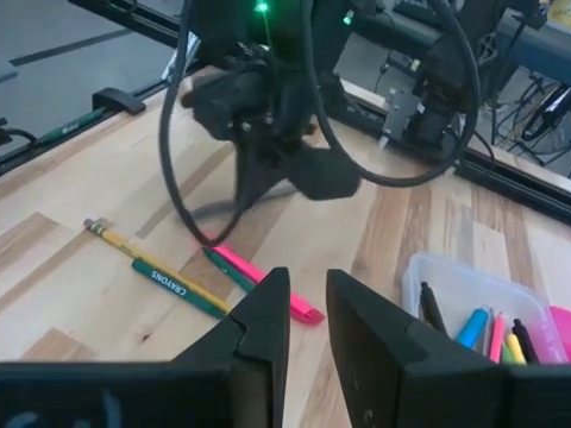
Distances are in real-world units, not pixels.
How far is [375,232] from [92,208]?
29.0 centimetres

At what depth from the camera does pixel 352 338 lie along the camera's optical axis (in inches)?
3.22

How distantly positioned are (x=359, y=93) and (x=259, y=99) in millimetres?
447

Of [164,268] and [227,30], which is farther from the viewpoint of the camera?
[164,268]

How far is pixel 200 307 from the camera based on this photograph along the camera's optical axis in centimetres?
29.7

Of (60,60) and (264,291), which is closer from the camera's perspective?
(264,291)

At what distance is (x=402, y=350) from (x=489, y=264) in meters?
0.45

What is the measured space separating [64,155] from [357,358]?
1.280ft

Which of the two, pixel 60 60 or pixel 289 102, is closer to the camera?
pixel 289 102

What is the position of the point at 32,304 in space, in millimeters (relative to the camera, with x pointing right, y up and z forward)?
(-176, -63, 260)

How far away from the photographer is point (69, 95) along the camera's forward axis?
1935 mm

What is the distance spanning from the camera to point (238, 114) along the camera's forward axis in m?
0.28

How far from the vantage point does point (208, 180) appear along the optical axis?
1.364ft

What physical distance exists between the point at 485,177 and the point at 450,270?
0.28 m

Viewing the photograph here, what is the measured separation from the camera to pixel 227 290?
1.043ft

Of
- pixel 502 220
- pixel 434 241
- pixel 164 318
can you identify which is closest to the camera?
pixel 164 318

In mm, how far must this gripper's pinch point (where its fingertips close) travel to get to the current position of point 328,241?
293

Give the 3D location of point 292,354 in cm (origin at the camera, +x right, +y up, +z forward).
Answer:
(0.5, -10.7, 29.3)

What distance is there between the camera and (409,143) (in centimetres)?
59.0

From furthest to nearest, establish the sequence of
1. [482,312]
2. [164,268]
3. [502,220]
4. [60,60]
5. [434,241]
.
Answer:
[60,60], [502,220], [434,241], [482,312], [164,268]

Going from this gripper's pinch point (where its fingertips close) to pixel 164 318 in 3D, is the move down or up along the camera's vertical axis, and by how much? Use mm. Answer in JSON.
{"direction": "down", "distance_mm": 58}

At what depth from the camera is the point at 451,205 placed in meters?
0.53

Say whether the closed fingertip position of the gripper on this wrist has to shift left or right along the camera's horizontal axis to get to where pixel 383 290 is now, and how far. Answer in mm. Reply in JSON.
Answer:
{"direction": "right", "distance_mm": 86}

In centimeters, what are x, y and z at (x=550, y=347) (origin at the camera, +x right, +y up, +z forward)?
(22.7, -11.5, 33.5)

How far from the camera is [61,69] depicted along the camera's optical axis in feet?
6.87

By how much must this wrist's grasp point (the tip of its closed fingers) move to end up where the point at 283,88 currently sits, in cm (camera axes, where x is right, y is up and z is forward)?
(-0.8, 11.5, 18.6)

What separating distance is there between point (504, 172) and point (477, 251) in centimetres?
22.3
